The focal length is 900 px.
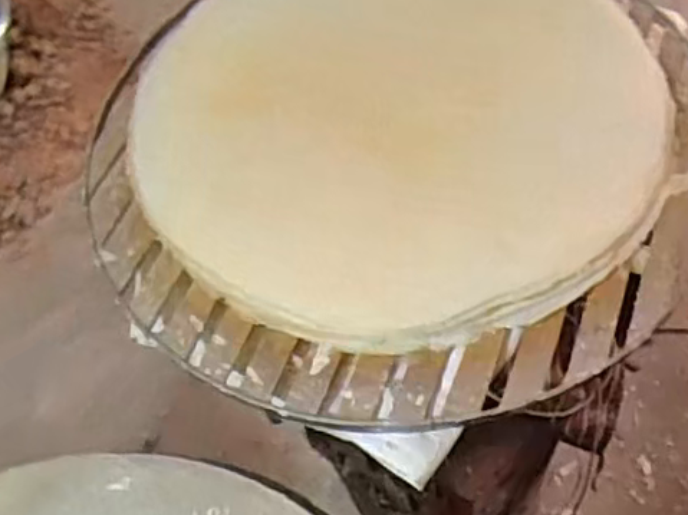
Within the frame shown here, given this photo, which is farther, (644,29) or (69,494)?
(644,29)

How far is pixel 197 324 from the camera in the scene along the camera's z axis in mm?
621

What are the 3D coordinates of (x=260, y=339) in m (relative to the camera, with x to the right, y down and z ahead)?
(-0.053, 0.053, 0.601)

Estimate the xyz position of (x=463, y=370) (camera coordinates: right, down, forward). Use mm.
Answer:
(75, 71, 562)

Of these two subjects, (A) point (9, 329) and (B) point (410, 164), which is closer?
(B) point (410, 164)

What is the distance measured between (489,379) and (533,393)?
0.096ft

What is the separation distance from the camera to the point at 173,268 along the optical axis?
2.060 feet

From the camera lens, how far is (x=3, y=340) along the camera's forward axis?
67.49 inches

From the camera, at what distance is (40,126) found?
2.058m

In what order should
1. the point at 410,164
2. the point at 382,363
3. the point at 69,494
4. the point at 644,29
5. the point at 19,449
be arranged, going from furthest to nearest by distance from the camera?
1. the point at 19,449
2. the point at 644,29
3. the point at 410,164
4. the point at 382,363
5. the point at 69,494

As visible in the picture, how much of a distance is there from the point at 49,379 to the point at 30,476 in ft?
3.968

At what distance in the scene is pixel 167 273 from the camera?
63.0 centimetres

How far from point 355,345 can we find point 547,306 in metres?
0.126

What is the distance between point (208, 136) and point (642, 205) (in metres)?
0.312

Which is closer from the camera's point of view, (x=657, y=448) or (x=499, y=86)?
(x=499, y=86)

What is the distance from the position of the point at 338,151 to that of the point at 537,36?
0.188m

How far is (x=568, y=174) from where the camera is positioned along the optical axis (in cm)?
63.4

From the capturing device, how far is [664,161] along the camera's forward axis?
2.094 feet

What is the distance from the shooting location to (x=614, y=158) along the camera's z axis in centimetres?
64.1

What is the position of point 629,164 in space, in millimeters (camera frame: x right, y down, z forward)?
(208, -68, 639)

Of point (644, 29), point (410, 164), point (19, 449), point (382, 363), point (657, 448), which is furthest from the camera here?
point (19, 449)

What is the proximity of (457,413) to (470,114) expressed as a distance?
0.785 ft

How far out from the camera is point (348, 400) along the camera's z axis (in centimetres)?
56.9
